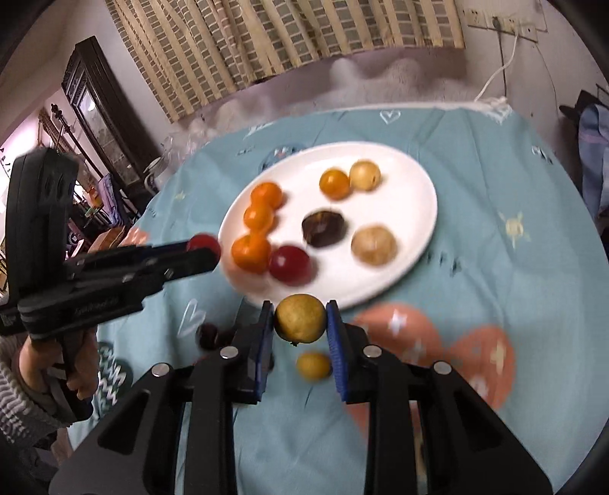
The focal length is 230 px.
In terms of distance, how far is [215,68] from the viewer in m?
0.71

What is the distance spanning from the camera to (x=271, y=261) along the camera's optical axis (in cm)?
21.5

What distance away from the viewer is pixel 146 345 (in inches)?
9.97

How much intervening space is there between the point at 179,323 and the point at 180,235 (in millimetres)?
176

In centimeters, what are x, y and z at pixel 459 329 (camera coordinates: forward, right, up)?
(14.5, 12.3, -6.3)

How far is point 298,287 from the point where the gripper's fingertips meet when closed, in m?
0.10

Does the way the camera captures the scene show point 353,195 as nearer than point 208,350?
No

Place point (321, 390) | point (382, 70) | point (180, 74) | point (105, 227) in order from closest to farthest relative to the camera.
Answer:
point (321, 390) < point (382, 70) < point (180, 74) < point (105, 227)

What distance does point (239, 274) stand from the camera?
0.24 meters

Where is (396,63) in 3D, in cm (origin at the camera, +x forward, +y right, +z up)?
(62.4, 35.9, 70.7)

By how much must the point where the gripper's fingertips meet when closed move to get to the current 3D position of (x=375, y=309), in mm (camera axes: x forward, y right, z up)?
(60, 62, -15)

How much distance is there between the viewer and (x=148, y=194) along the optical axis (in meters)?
1.42

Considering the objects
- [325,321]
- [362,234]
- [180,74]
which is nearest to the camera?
[325,321]

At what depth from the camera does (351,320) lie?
0.19m

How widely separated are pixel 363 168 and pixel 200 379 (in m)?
0.26

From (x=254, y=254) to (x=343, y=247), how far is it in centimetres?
9.1

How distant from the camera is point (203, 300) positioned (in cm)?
26.8

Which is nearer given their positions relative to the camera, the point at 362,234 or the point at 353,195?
the point at 362,234

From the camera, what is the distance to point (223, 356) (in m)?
0.07

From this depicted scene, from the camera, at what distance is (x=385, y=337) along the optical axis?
6.74 inches

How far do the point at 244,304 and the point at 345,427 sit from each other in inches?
6.27

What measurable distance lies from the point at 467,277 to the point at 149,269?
0.769 feet

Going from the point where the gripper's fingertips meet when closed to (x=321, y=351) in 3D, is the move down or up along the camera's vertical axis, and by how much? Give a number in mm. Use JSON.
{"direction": "down", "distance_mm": 50}

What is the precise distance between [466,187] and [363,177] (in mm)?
125

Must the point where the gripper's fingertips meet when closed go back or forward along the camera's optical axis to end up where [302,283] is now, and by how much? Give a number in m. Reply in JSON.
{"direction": "forward", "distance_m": 0.086}

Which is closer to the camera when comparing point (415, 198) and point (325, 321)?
point (325, 321)

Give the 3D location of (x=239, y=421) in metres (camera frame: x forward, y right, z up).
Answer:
(0.162, -0.056, -0.154)
